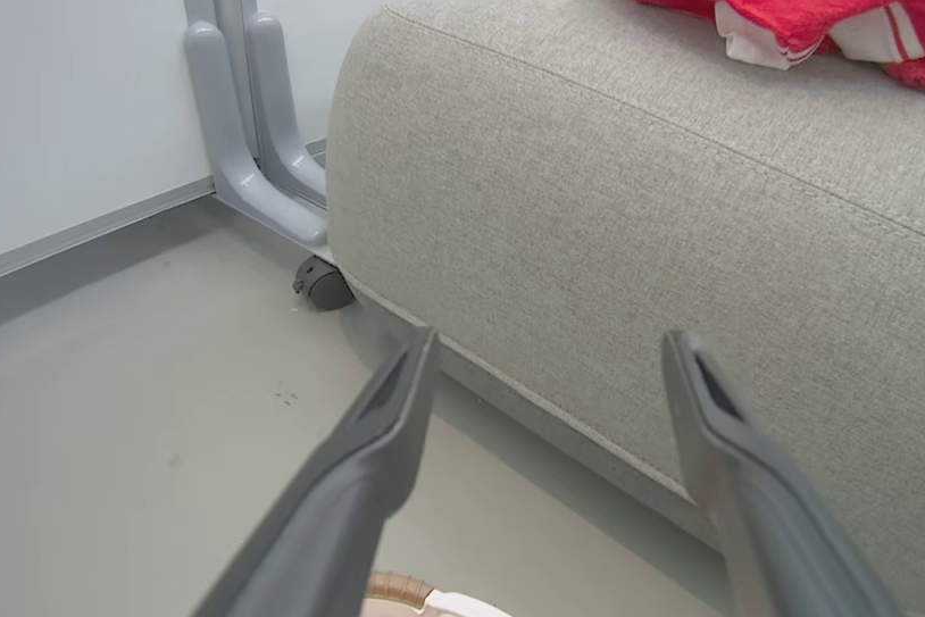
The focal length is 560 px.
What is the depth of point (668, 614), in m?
0.41
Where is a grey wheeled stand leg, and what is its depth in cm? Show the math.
Location: (319, 282)
Edges: (301, 264), (342, 306)
Apparent size = √((342 - 301)² + (306 - 264)²) = 59 px
True size ≈ 5.7 cm
Depth = focal length · true size / apparent size = 560 · 5.7 / 59 = 54.1 cm
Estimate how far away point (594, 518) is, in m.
0.45
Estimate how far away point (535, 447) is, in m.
0.49
